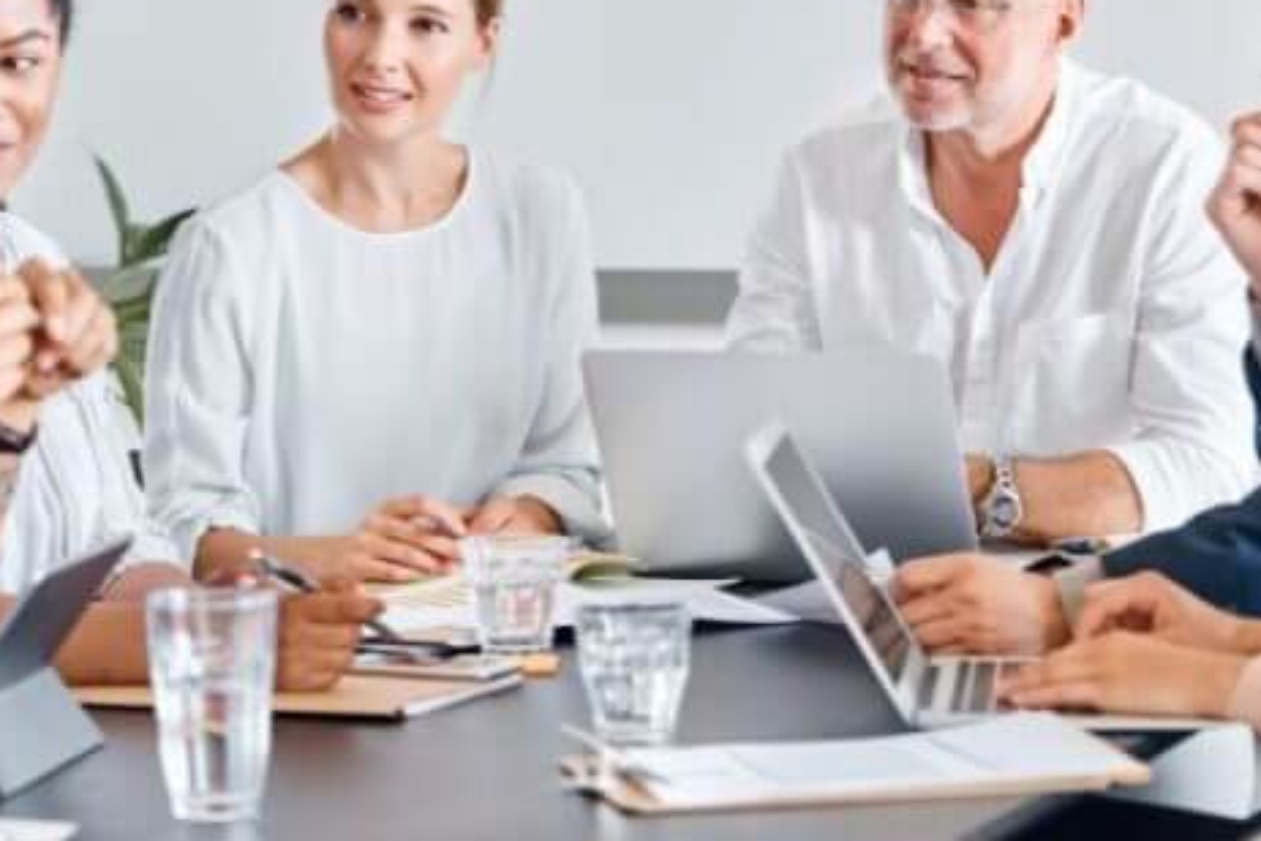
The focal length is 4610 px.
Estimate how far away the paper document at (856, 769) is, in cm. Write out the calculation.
Edges: (567, 780), (1119, 747)
Actual size ≈ 34.7 cm
Size in the image = √((1119 - 567)² + (780 - 747)²) = 553 px
Depth = focal length · actual size / size in the image = 4610 · 34.7 / 553 = 289.3 cm
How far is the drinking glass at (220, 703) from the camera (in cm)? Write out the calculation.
Edges: (211, 586), (211, 823)
Actual size ≈ 14.4 cm
Size in the image = 823 - 586 = 237 px
Depth = focal length · actual size / size in the image = 4610 · 14.4 / 237 = 280.1 cm
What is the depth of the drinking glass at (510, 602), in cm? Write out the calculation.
Edges: (516, 536), (516, 655)
Actual size ≈ 8.4 cm
Size in the image = 655 - 536 = 119 px
Depth = focal length · actual size / size in the image = 4610 · 8.4 / 119 = 325.4 cm
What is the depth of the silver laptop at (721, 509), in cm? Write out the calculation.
Edges: (602, 465), (964, 472)
Actual size ≈ 27.7 cm
Size in the image = √((964 - 602)² + (472 - 465)²) = 362 px
Depth = focal length · actual size / size in the image = 4610 · 27.7 / 362 = 352.8 cm
